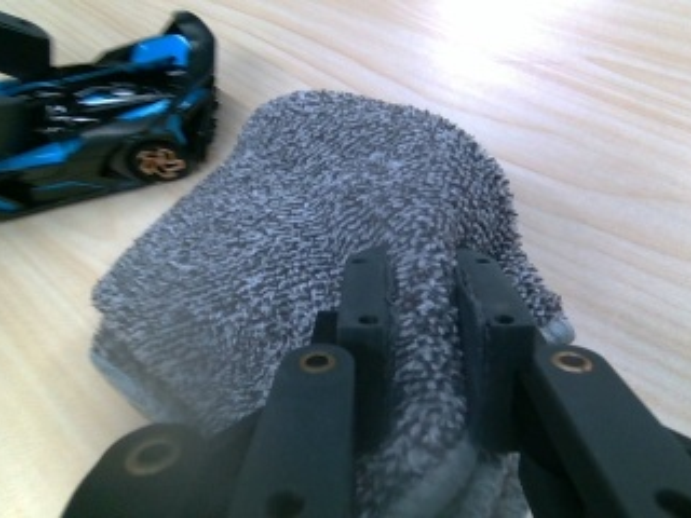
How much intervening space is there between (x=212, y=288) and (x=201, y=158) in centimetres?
10.9

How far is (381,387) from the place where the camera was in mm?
73

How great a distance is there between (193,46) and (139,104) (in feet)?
0.109

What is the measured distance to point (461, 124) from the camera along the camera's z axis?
189 millimetres

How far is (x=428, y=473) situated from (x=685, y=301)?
11.4cm

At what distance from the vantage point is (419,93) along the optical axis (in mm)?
203

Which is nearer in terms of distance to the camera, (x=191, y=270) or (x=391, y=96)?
(x=191, y=270)

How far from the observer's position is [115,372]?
0.116 m

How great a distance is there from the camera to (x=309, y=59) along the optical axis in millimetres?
229

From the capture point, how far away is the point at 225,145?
208 millimetres

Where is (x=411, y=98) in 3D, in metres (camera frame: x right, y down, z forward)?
(0.029, -0.070, 0.202)

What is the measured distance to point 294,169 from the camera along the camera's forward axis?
0.136 metres

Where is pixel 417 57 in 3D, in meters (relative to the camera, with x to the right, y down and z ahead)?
(0.034, -0.094, 0.215)

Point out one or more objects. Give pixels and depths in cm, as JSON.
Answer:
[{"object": "cloth", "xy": [309, 236], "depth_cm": 11.1}, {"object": "car", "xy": [83, 115], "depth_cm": 18.8}]

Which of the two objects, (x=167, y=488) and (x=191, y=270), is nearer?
(x=167, y=488)

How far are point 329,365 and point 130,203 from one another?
162mm

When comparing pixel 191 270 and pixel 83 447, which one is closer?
pixel 191 270

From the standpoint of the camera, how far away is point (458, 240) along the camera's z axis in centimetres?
9.8
